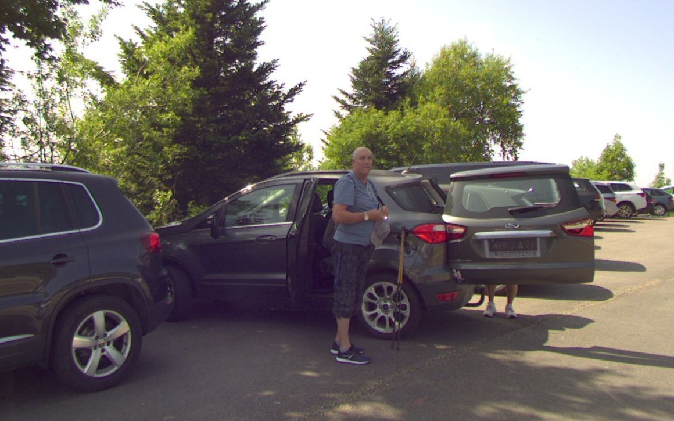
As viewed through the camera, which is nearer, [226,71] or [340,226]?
[340,226]

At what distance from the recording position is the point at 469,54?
31.8 meters

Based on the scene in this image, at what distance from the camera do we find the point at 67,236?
4.03m

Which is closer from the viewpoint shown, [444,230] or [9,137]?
[444,230]

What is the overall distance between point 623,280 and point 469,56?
24049 mm

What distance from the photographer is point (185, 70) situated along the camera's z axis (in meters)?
12.4

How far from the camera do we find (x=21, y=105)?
414 inches

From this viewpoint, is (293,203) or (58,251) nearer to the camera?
(58,251)

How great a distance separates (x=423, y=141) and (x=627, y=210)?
9.89m

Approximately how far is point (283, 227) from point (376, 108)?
23.9 m

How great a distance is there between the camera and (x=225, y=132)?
1430 centimetres

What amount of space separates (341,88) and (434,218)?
984 inches

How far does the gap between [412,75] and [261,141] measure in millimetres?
20535

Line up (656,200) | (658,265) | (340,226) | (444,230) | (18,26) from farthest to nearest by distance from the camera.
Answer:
1. (656,200)
2. (658,265)
3. (18,26)
4. (444,230)
5. (340,226)

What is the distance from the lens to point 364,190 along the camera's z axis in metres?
4.96

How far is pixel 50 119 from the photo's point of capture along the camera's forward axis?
365 inches

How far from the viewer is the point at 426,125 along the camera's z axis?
2624cm

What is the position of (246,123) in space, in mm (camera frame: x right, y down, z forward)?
(-2319, -2120, 14446)

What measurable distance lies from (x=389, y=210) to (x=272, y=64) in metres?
11.1

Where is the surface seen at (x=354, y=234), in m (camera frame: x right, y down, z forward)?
(0.14, 0.19, 4.93)

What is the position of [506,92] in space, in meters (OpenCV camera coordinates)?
(8.71, -5.94, 31.00)

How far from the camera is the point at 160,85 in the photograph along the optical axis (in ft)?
37.5

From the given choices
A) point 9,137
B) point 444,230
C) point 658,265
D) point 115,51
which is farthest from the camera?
point 115,51
